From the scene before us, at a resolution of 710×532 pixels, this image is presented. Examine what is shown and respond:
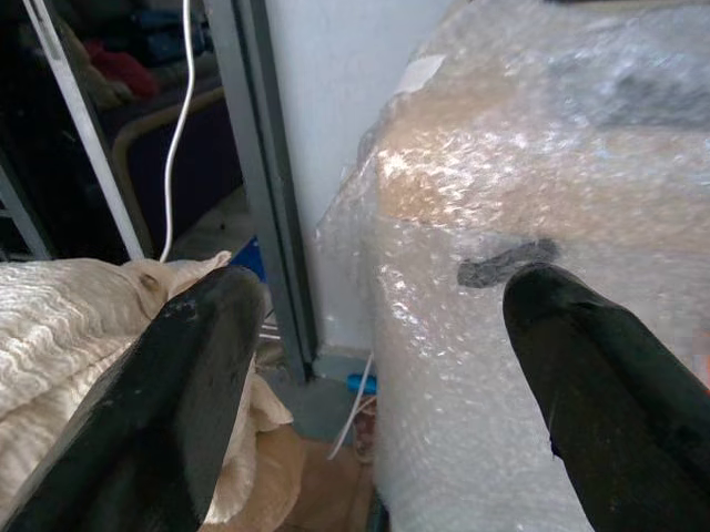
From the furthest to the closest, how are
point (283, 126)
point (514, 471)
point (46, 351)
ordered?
1. point (283, 126)
2. point (514, 471)
3. point (46, 351)

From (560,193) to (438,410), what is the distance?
0.15 meters

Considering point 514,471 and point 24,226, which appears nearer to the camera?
point 514,471

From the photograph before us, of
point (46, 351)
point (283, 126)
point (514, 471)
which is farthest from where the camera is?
point (283, 126)

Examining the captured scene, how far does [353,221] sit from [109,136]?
1.04 metres

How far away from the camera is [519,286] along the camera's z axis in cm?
10.0

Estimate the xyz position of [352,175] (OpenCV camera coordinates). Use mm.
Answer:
(-3, -53, 267)

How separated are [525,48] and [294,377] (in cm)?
94.3

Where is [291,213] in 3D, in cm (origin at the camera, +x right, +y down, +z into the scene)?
(-12.8, -10.0, 86.5)

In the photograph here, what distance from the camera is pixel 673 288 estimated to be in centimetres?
20.7

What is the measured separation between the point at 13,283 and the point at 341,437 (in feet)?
2.85

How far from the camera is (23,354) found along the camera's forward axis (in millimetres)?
193

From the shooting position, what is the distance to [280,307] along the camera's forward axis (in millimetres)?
964

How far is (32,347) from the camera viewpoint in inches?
7.72

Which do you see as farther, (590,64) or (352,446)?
(352,446)

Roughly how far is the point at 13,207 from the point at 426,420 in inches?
41.34

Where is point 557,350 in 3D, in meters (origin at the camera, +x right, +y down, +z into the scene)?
(0.035, 0.015, 0.079)

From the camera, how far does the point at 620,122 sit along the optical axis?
196 mm

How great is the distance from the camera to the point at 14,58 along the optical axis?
900 mm

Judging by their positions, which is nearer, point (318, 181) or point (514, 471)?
point (514, 471)

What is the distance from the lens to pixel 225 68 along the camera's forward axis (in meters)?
0.71

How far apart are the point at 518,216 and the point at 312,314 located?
800 mm

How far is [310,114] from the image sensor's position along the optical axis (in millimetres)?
778
